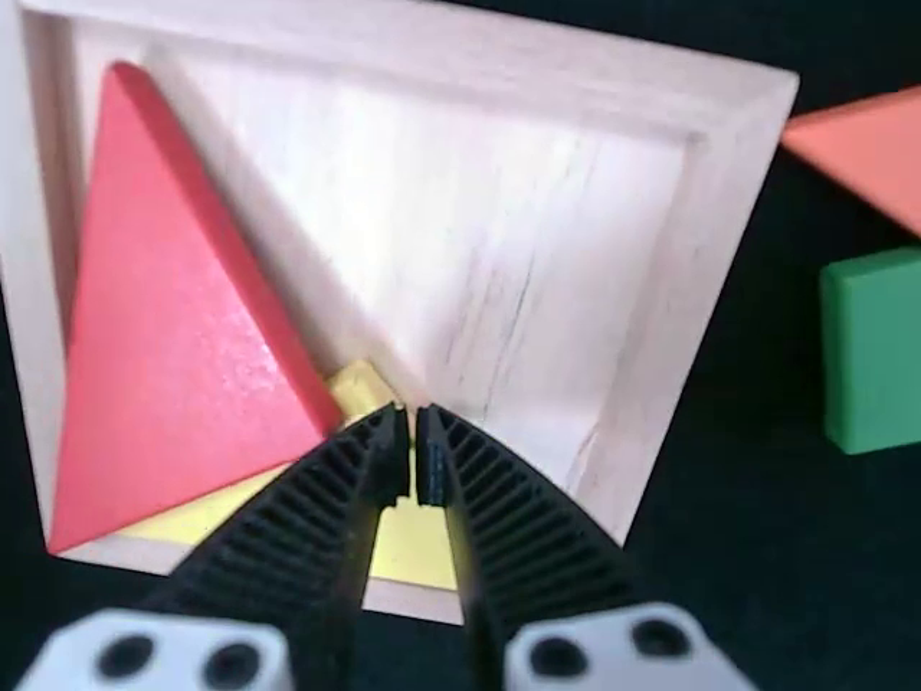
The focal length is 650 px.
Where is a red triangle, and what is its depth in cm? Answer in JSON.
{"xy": [174, 318], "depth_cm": 11.8}
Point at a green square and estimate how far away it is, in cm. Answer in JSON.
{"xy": [871, 347], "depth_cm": 11.7}
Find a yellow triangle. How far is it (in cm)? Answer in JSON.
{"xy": [410, 540], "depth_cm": 14.5}
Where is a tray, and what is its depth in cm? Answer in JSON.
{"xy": [433, 65], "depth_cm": 10.2}
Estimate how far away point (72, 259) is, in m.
0.121
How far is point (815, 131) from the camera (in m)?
0.103
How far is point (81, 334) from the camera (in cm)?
12.0
